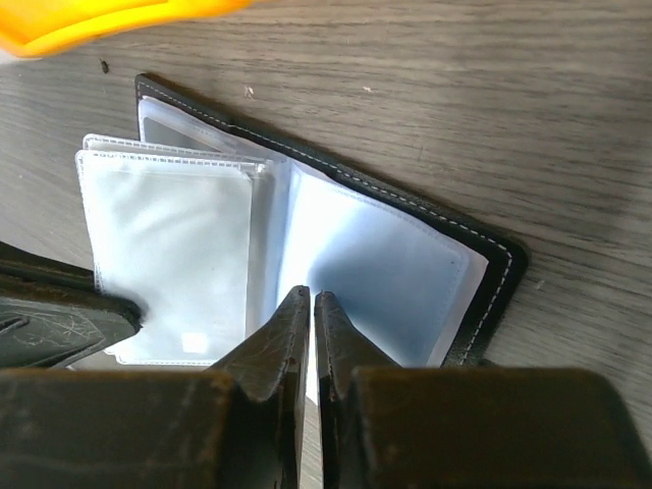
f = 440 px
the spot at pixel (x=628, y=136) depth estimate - 3.4 in
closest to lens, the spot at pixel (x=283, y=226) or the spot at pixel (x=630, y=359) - the spot at pixel (x=630, y=359)
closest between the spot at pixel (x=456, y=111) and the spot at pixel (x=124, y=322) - the spot at pixel (x=456, y=111)
